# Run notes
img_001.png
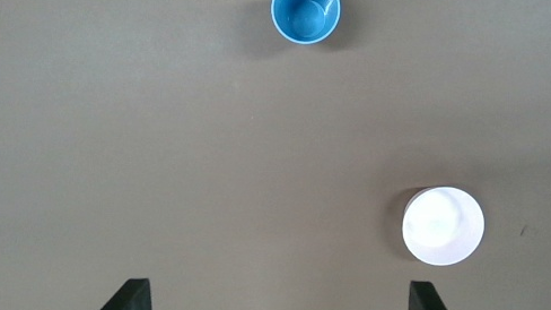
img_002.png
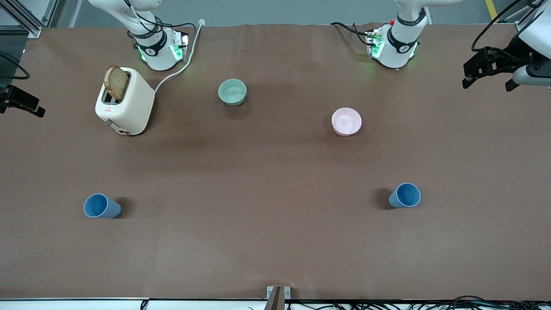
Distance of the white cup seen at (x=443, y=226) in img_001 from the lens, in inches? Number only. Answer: 26
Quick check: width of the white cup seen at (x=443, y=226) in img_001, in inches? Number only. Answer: 5
